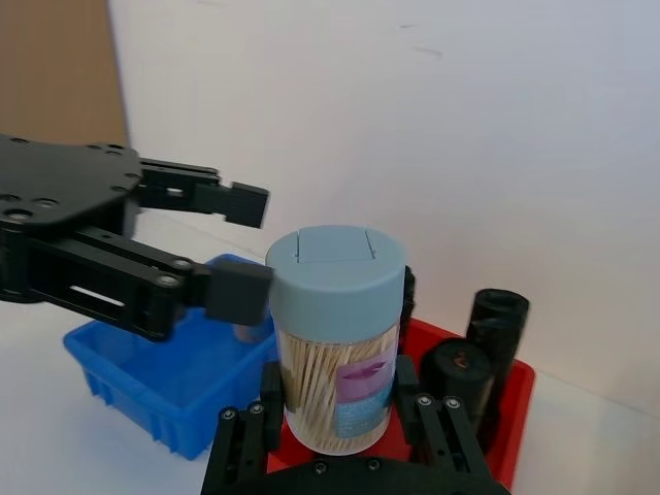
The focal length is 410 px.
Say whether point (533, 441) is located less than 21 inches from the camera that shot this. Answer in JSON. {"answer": true}
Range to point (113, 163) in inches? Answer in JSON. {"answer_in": 6.1}
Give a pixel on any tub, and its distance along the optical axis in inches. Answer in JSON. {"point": [335, 352], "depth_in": 5.0}
